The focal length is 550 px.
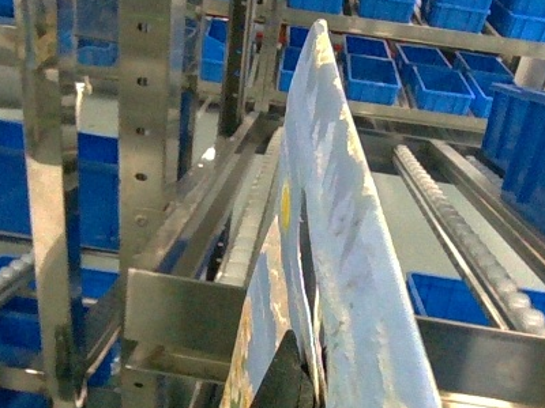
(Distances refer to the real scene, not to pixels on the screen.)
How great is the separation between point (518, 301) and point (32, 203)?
52.8 cm

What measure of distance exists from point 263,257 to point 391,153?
47.27 inches

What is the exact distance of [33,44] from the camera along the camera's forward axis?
463 mm

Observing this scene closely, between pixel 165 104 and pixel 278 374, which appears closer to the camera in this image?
pixel 278 374

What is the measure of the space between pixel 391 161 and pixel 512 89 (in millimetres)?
356

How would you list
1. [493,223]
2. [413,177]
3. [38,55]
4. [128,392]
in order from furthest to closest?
[413,177]
[493,223]
[128,392]
[38,55]

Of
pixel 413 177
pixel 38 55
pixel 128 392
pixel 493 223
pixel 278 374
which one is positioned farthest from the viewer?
pixel 413 177

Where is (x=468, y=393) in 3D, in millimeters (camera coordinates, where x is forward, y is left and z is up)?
(487, -176, -172)

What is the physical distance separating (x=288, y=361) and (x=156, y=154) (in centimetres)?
46.5

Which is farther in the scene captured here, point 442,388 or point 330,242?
point 442,388

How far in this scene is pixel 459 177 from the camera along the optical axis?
3.508 ft

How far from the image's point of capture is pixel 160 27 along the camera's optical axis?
474 mm

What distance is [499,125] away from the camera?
107.2 centimetres

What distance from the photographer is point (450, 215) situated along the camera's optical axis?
2.817 ft

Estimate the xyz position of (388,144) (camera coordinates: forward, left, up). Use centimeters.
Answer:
(129.9, -27.5, 14.0)

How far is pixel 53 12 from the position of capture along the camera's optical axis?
0.45 meters

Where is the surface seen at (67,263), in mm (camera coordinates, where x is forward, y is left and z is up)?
(579, 220, -64)

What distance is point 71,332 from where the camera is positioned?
2.055 ft

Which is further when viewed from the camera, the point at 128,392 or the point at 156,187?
the point at 128,392

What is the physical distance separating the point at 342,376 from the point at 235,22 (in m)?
1.07

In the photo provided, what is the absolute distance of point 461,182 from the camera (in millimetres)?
1052

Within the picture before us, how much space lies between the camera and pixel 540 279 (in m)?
0.68

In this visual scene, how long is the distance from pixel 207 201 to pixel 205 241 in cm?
10.2
